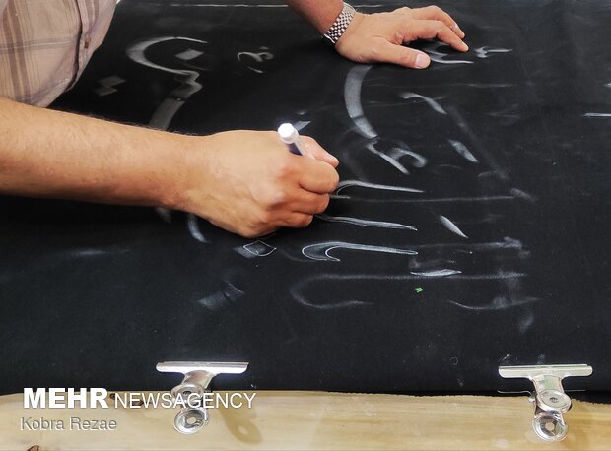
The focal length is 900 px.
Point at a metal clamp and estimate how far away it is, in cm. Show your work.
Position in the image: (196, 388)
Edges: (176, 429), (209, 361)
Size in pixels = sqrt((209 - 176)^2 + (429 - 361)^2) = 76 px
Physical size: about 5.8 cm
Depth = focal length * physical size / size in pixels = 900 * 5.8 / 76 = 68.7 cm
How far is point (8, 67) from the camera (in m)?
0.829
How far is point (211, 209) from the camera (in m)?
0.784
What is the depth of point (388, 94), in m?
0.952
